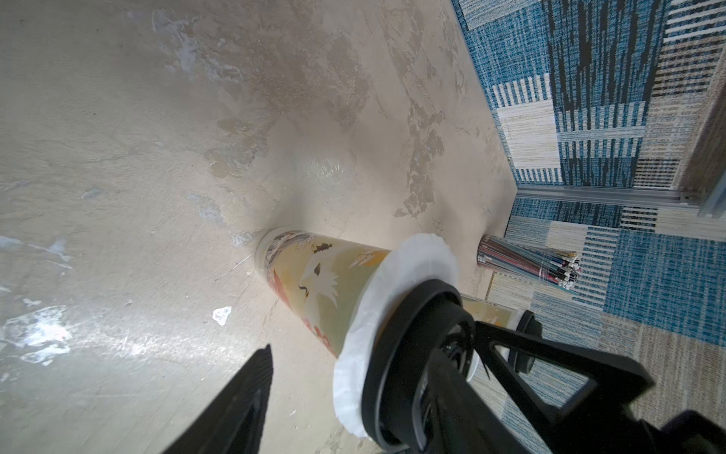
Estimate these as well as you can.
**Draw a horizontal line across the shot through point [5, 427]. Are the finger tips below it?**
no

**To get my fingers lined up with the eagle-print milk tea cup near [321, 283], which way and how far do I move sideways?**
left: 2cm

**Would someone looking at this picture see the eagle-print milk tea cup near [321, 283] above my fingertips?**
yes

